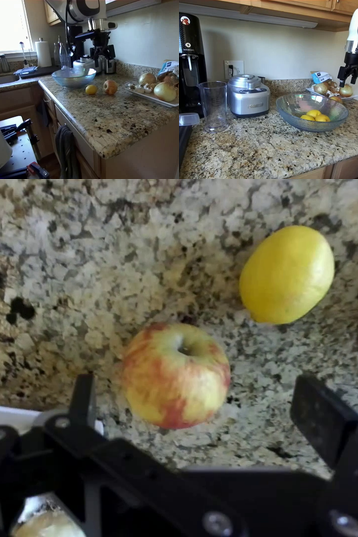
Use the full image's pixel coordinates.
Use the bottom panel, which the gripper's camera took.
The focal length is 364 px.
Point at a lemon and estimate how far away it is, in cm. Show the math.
Position in the image: (287, 274)
Opposite edges: (258, 244), (313, 306)
Size in pixels = √((313 - 258)² + (306 - 244)²) = 83 px
Real size ≈ 5.7 cm
Depth = focal length · real size / size in pixels = 364 · 5.7 / 83 = 25.0 cm
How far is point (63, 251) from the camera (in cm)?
29.9
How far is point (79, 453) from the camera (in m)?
0.098
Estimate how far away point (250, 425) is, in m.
0.349
